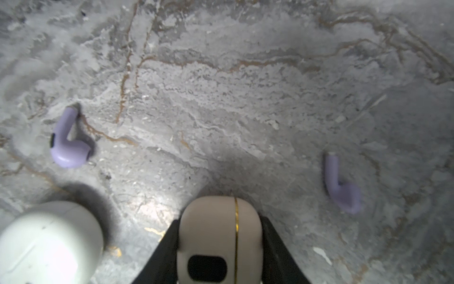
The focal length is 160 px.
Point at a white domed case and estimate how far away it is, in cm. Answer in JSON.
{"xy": [49, 241], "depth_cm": 8.1}
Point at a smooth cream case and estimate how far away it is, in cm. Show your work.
Location: (216, 236)
Edges: (178, 239), (263, 239)
Size in the image = 263 − 178 = 85 px
Real size ≈ 4.1 cm
Depth = focal length × real size / size in the image = 160 × 4.1 / 85 = 7.7 cm
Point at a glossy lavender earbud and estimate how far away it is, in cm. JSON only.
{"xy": [68, 143], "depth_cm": 8.8}
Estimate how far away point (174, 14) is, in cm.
9.6
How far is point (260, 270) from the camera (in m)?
0.07
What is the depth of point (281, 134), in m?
0.10
